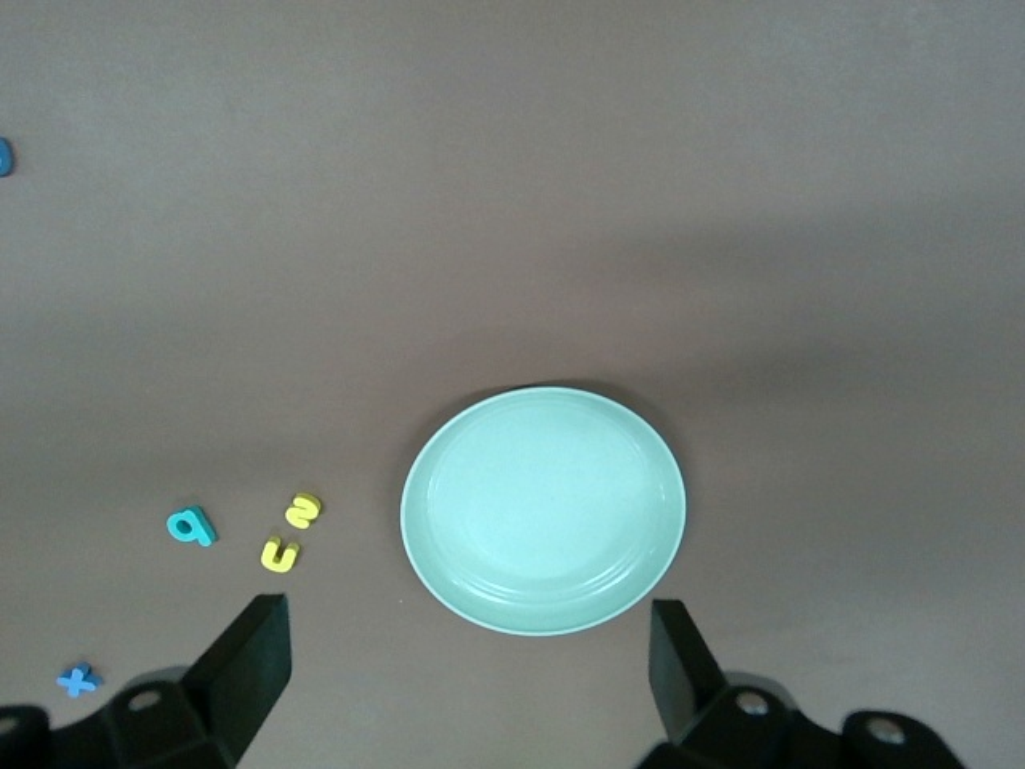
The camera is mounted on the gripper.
Determine the physical width of the blue plate seen at (546, 505).
19.5 cm
